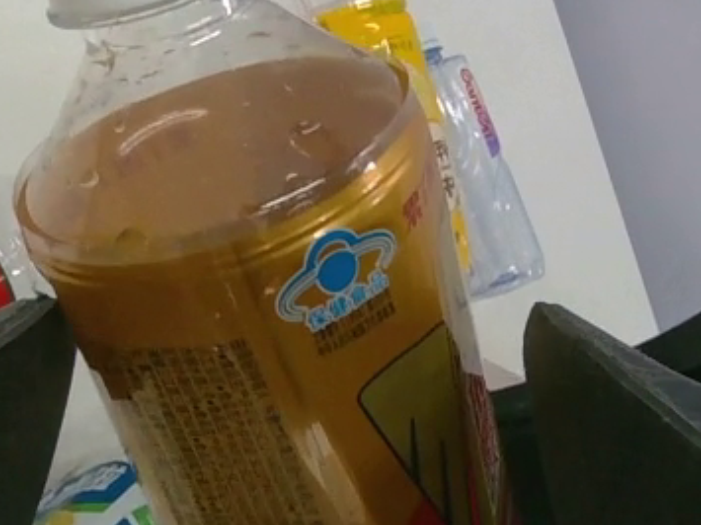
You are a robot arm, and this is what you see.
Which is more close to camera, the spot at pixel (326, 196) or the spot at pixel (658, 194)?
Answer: The spot at pixel (326, 196).
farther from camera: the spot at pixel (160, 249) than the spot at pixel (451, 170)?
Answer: Nope.
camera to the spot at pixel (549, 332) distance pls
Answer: Approx. 136 millimetres.
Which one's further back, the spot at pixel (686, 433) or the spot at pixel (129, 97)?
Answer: The spot at pixel (129, 97).
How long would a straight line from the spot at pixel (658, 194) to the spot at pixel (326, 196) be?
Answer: Approx. 701 millimetres.
